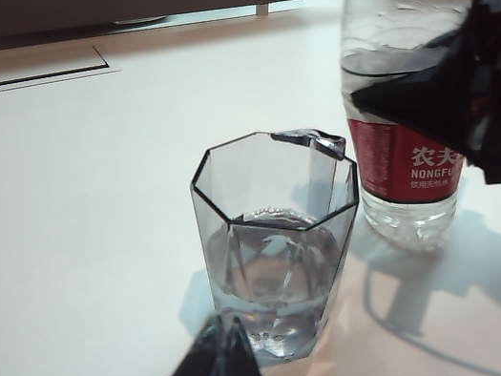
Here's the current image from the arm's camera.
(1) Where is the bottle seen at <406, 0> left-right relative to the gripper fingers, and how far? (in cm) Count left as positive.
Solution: -7.9
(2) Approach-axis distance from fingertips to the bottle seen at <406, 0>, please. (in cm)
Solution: 17.4
